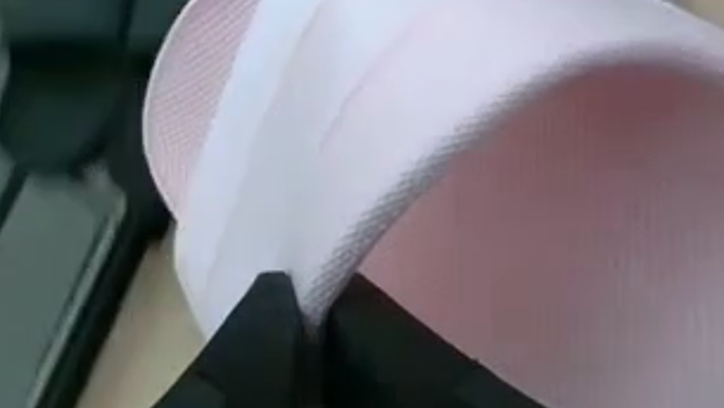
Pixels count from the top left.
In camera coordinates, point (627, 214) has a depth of 15.2cm.
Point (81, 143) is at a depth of 33.6cm.
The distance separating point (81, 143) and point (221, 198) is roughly 22.0cm.
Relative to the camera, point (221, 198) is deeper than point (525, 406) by 7.3cm.
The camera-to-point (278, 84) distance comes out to 14.0cm.
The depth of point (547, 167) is 15.1cm.
